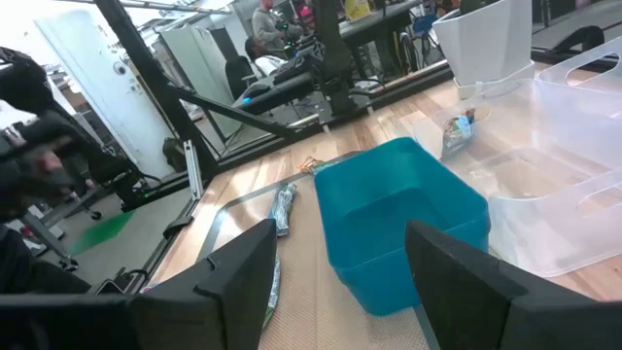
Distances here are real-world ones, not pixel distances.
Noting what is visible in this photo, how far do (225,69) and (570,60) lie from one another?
3884mm

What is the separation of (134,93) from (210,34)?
117.9 centimetres

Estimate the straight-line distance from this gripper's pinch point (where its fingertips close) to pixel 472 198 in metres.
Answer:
0.18

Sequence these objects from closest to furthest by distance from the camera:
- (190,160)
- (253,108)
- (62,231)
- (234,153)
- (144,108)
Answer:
(190,160), (234,153), (253,108), (62,231), (144,108)

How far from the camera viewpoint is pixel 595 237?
22.9cm

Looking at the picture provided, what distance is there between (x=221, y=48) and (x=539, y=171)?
3919 mm

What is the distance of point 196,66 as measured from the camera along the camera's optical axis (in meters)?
3.54

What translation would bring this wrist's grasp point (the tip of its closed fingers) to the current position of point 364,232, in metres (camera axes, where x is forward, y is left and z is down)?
(0.260, -0.052, 0.047)

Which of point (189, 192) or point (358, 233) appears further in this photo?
point (189, 192)

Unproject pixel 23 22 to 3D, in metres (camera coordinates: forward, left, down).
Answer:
(2.541, 2.321, -1.242)

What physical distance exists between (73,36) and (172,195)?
285.8 cm

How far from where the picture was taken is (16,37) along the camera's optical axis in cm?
259.7

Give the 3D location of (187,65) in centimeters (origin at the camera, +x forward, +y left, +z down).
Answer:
(342.8, 134.7, -120.6)

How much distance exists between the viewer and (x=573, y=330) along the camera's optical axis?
46mm

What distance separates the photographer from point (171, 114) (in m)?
0.72

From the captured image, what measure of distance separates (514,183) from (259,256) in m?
0.34

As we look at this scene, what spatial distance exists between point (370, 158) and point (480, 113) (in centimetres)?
23.2

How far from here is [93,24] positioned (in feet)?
9.39

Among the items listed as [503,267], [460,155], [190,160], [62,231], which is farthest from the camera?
[62,231]

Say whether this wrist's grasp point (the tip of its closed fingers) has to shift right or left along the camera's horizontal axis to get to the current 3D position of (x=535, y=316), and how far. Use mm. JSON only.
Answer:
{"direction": "right", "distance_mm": 28}

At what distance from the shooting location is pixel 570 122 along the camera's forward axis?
1.048 feet

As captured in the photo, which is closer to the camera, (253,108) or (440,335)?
(440,335)

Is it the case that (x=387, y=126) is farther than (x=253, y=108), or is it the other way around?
(x=253, y=108)

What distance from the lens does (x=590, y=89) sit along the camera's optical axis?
0.29m

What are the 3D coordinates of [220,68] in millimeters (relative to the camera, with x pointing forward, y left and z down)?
(3814, 1096, -1304)

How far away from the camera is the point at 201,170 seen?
77.8 centimetres

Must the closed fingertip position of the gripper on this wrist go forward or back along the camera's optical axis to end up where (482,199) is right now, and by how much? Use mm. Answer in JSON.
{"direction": "forward", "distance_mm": 120}
